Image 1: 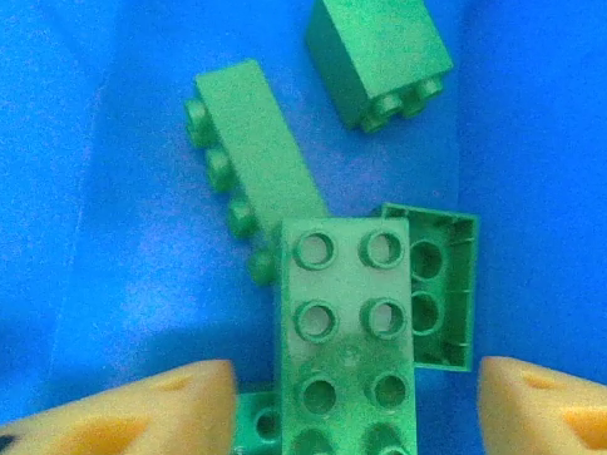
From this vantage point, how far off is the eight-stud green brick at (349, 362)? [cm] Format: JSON {"answer_cm": 11.9}
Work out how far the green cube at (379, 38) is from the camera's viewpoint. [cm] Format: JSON {"answer_cm": 14.7}
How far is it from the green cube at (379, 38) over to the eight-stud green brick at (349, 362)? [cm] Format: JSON {"answer_cm": 9.5}
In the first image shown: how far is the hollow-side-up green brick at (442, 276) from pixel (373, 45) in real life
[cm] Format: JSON {"answer_cm": 7.4}
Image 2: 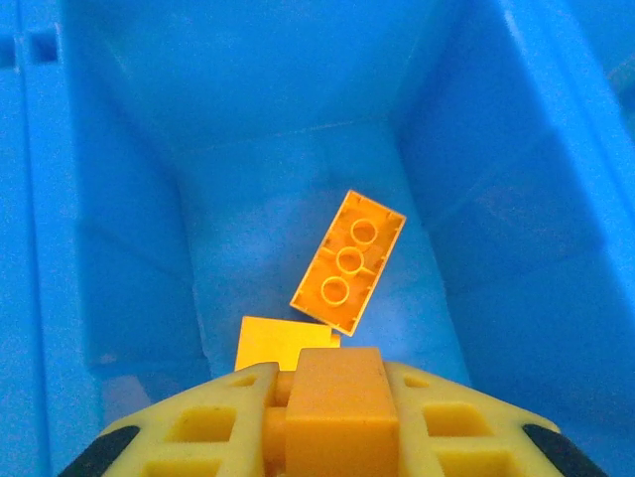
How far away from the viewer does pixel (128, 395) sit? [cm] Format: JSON {"answer_cm": 10.0}
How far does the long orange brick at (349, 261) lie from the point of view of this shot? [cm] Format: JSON {"answer_cm": 18.0}
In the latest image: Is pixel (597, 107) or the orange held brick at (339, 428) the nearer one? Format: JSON {"answer": "orange held brick at (339, 428)"}
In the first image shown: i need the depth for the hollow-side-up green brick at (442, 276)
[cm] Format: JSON {"answer_cm": 15.2}
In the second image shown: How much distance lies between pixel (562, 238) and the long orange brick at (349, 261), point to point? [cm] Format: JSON {"answer_cm": 8.8}
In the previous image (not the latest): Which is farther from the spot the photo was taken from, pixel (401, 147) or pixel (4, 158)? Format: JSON {"answer": "pixel (401, 147)"}
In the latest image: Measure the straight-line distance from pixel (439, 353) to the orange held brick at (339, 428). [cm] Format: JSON {"answer_cm": 14.5}
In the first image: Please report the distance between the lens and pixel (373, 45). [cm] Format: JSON {"answer_cm": 14.6}
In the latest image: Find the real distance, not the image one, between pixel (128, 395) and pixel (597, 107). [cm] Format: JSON {"answer_cm": 15.0}
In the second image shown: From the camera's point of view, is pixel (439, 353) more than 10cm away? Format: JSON {"answer": true}
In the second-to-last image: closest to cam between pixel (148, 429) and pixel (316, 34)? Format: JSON {"answer": "pixel (148, 429)"}
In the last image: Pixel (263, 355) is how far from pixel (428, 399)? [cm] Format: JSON {"answer_cm": 9.8}
